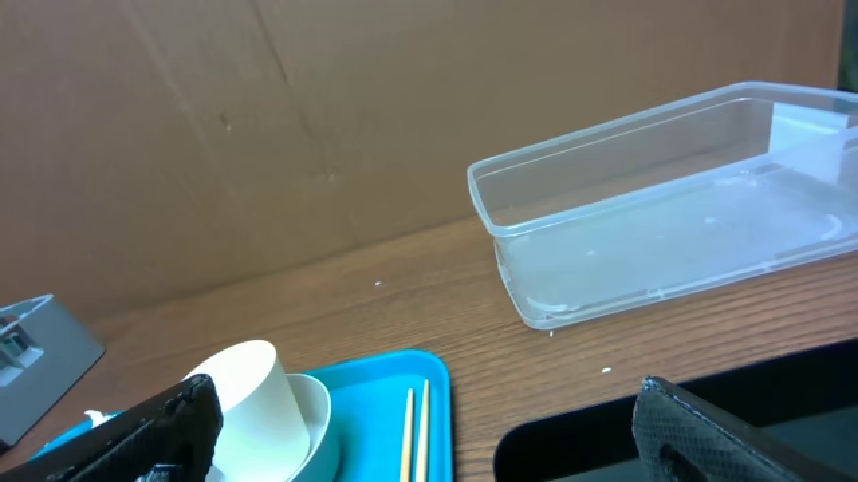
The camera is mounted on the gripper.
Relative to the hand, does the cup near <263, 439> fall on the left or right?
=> left
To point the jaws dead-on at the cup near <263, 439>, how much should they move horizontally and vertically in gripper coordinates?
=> 104 millimetres left; 161 millimetres down
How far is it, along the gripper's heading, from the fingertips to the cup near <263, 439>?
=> 126 millimetres
